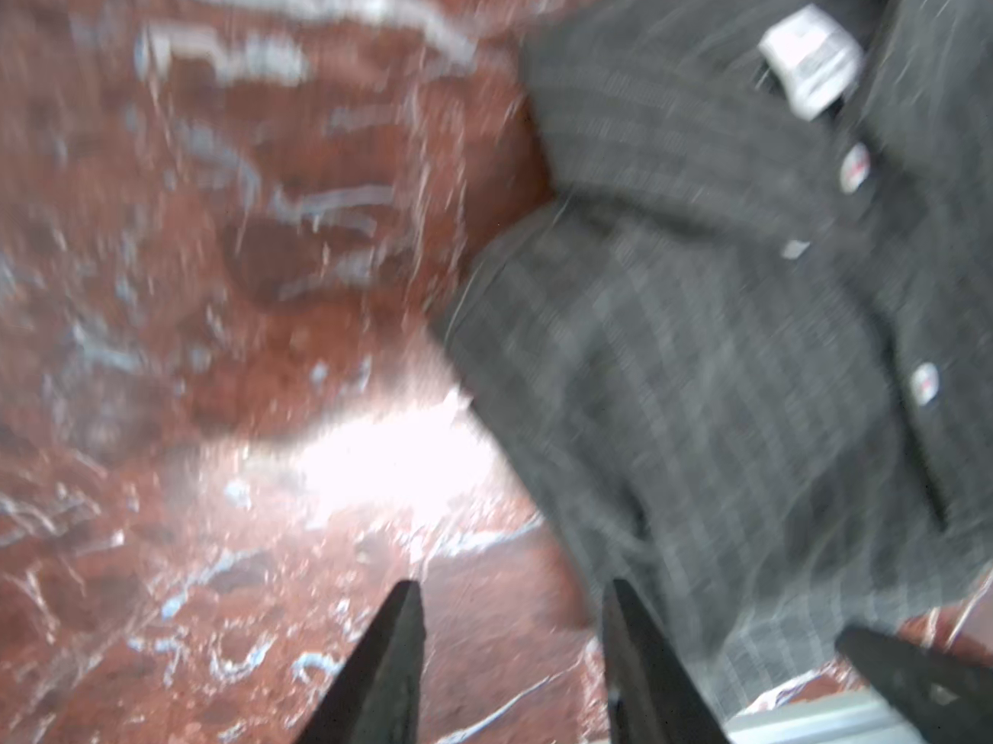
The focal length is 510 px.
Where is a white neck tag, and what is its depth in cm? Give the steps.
Pixel: (814, 54)
Edge pixels: (788, 16), (837, 97)
Span in the image = sqrt((837 - 788)^2 + (97 - 16)^2) = 95 px
Real span ≈ 3.0 cm
Depth = focal length * real span / span in the image = 510 * 3.0 / 95 = 16.1 cm
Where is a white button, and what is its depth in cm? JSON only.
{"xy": [859, 161], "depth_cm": 16.4}
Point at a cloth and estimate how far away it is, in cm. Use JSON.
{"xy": [798, 384], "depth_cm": 16.0}
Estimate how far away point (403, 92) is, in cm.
14.1
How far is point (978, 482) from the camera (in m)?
0.183
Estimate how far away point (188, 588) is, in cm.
14.5
